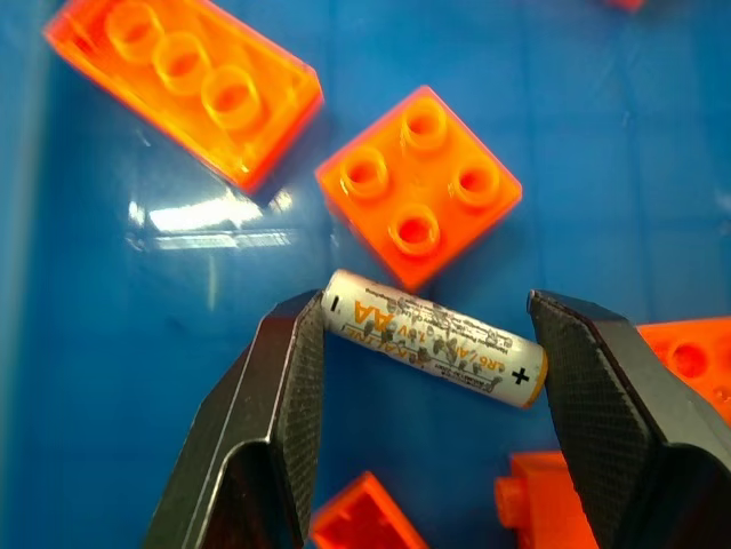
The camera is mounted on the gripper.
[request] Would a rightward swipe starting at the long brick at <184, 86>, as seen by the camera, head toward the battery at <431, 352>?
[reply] yes
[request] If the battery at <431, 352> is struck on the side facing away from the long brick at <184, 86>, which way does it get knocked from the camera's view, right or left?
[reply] left
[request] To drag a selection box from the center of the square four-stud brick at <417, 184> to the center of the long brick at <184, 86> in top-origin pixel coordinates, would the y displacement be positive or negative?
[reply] negative
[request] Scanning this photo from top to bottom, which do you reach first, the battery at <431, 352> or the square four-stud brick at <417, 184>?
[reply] the square four-stud brick
